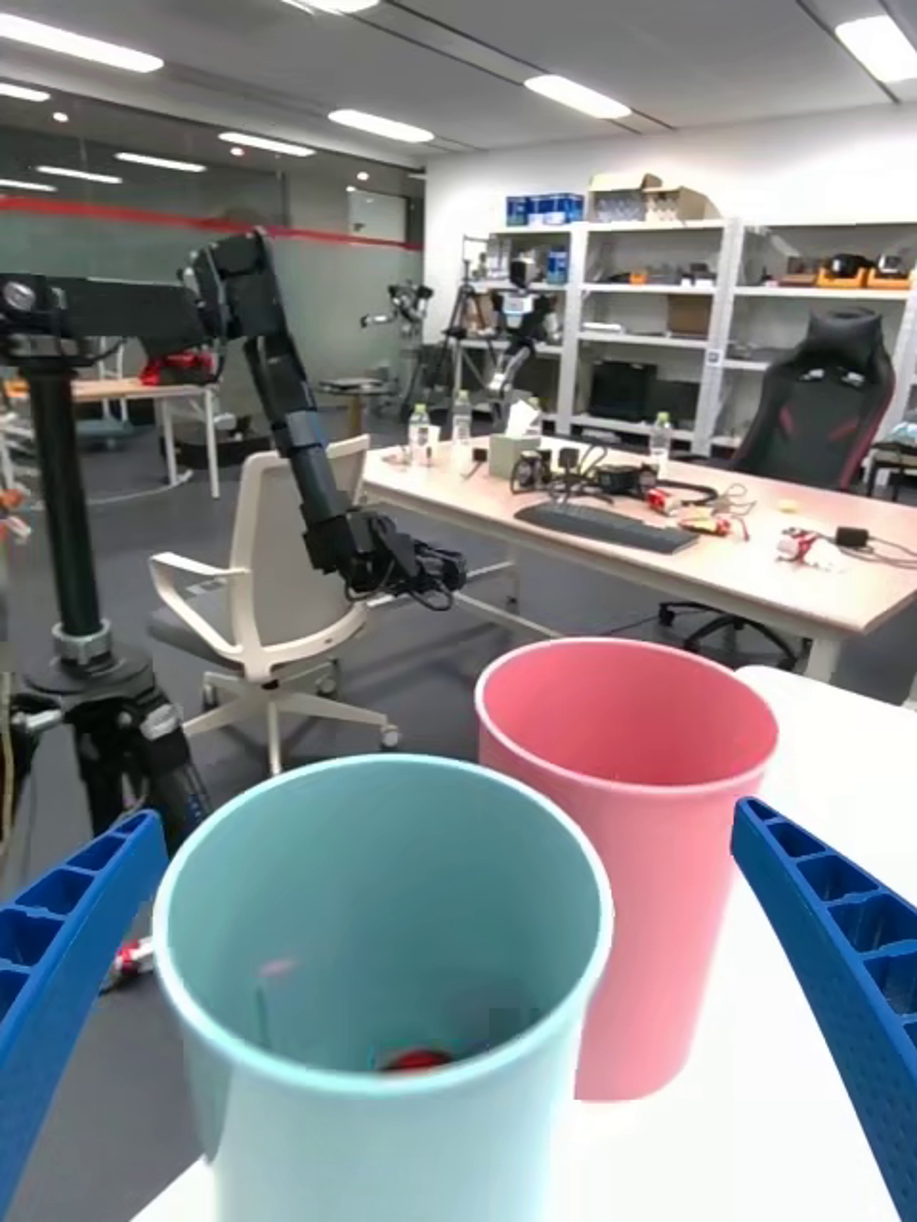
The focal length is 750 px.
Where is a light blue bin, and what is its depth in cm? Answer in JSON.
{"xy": [383, 774], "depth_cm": 34.7}
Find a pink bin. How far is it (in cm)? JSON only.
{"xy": [640, 955], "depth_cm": 37.6}
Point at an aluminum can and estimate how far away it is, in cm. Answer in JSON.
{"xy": [409, 1060], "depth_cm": 38.2}
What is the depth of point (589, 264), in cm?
708.4
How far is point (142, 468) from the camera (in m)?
5.499
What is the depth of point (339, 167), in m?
7.297
